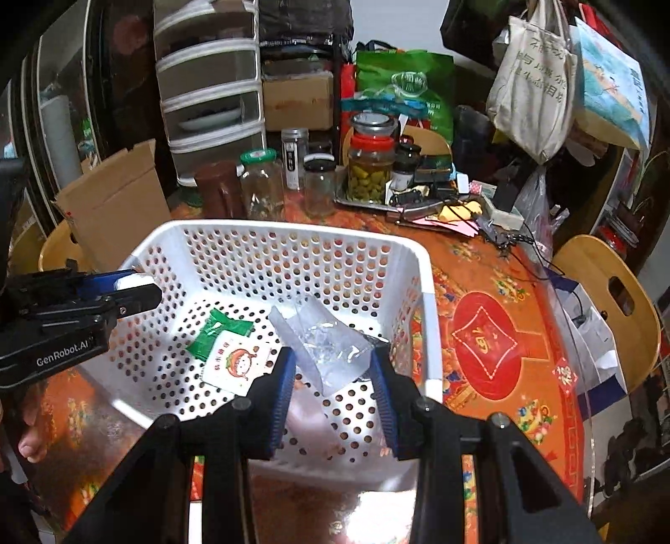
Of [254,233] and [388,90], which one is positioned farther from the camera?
[388,90]

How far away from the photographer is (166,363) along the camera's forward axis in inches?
10.16

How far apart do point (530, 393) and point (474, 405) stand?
93 mm

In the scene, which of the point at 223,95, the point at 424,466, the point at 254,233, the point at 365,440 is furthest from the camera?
the point at 223,95

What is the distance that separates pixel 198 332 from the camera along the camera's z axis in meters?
0.291

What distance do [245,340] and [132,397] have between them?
0.505 ft

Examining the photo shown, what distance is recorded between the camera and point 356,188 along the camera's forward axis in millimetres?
494

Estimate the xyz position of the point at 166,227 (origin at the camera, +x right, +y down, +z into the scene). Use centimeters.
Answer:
(-20.2, -7.4, 26.0)

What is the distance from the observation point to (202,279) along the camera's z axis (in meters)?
0.323

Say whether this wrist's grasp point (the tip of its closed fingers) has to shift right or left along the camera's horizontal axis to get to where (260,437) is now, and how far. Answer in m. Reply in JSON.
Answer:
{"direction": "left", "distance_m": 0.022}

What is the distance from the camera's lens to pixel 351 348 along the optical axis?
135mm

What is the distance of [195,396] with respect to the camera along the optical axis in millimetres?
236

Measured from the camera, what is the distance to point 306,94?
26.87 inches

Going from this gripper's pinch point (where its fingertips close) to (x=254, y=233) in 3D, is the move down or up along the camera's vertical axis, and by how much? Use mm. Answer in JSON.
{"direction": "up", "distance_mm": 95}

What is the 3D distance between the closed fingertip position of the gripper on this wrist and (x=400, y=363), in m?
0.110

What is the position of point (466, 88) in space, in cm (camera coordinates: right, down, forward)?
(55.5, -82.6, 71.2)

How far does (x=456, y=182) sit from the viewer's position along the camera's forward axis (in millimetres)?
496

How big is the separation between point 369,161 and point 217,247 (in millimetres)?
328

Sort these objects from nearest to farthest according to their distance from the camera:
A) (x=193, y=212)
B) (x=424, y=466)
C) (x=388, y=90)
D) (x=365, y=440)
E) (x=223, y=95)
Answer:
(x=424, y=466), (x=365, y=440), (x=223, y=95), (x=193, y=212), (x=388, y=90)

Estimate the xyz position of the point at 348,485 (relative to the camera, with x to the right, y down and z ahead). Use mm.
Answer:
(8, 100, 101)

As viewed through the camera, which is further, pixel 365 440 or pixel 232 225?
pixel 232 225

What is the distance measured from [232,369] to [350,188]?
416mm

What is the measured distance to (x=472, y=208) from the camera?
46.6 cm

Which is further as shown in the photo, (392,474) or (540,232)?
(540,232)

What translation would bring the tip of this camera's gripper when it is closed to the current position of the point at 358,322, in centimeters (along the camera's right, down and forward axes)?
(3.1, 0.6, 17.8)

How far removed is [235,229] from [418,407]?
252 millimetres

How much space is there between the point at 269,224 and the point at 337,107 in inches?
31.09
